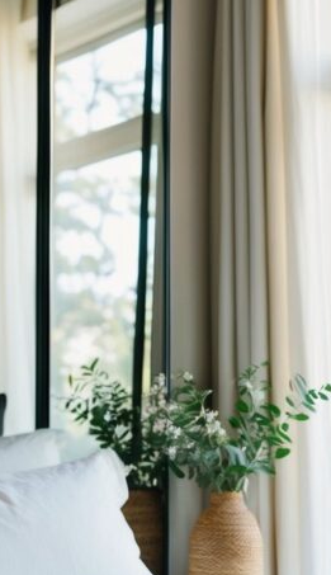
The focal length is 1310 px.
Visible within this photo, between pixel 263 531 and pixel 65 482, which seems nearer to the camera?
pixel 65 482

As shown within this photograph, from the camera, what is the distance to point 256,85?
12.9ft

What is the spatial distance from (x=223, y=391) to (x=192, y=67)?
1.02 metres

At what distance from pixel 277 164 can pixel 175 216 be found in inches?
14.5

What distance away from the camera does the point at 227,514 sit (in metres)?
3.60

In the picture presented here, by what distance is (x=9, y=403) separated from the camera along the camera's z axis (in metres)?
3.58

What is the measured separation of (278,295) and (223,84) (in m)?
0.69

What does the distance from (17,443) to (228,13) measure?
1.65 m

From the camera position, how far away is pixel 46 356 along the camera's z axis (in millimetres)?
3709

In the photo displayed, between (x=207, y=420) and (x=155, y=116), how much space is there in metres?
0.95

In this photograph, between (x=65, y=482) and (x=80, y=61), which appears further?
(x=80, y=61)

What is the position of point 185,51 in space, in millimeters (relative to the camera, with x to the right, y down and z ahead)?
(63, -733, 4104)

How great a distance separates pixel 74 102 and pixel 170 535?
4.28ft

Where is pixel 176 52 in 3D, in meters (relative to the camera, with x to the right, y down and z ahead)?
(0.04, -0.73, 4.08)

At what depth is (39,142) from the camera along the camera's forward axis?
12.4 feet

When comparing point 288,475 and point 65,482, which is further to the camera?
point 288,475

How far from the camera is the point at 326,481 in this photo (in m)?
3.73

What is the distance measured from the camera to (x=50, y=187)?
12.4 ft

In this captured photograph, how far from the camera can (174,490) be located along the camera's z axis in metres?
3.92

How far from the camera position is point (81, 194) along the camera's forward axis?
12.5ft

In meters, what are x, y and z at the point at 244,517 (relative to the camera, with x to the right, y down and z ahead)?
(0.22, 0.64, 3.61)
